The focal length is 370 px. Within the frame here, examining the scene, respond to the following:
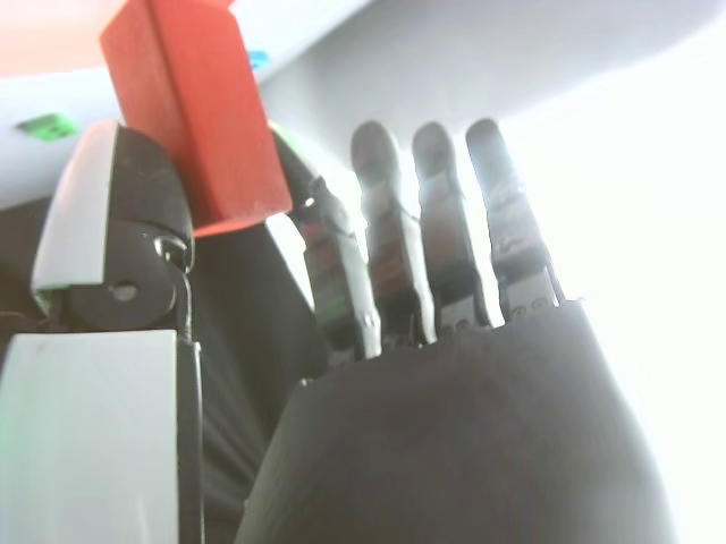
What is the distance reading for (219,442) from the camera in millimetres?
753

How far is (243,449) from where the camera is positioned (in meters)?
0.777
